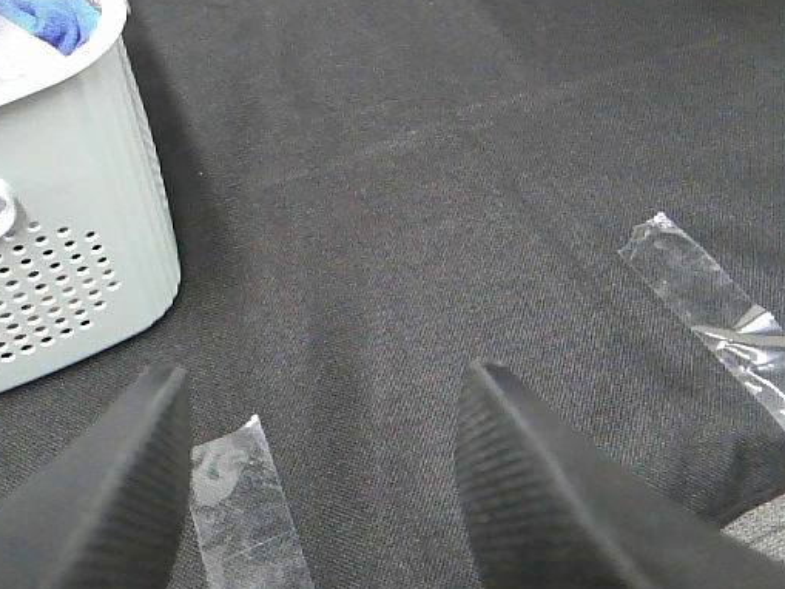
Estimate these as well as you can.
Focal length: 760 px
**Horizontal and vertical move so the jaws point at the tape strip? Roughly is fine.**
Move the gripper 4 cm left and 20 cm down.

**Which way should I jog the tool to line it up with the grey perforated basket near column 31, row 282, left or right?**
Going by the photo, left.

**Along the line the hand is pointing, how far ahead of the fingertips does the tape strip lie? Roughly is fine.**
About 20 cm along the axis.

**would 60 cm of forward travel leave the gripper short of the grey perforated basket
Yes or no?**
No.

